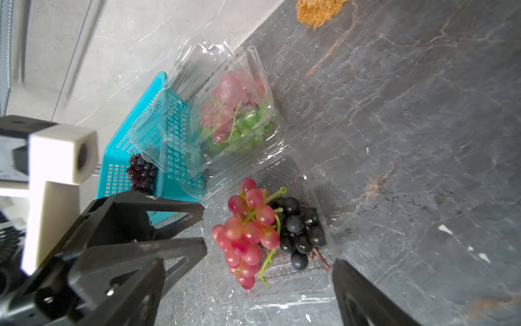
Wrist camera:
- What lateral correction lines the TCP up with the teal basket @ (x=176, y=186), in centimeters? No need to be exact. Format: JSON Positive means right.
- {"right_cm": -12}
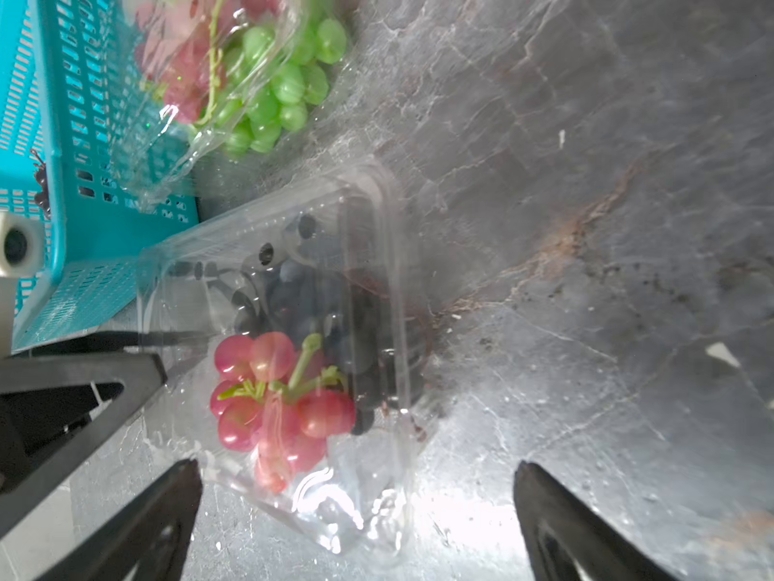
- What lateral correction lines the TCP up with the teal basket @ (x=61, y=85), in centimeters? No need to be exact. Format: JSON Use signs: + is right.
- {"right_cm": -19}
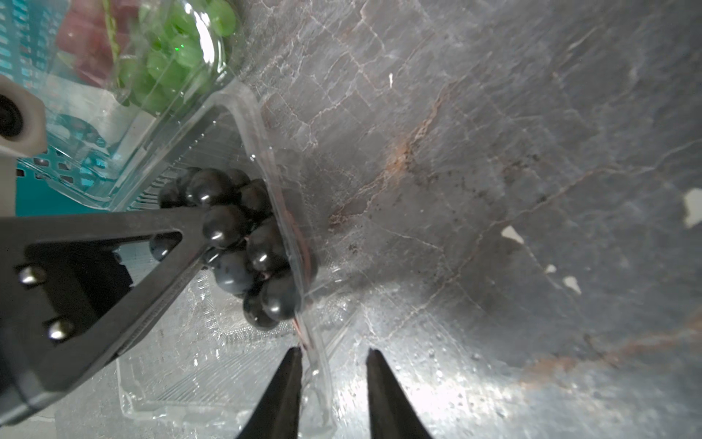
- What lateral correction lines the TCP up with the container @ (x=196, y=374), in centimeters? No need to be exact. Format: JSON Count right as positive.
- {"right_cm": -13}
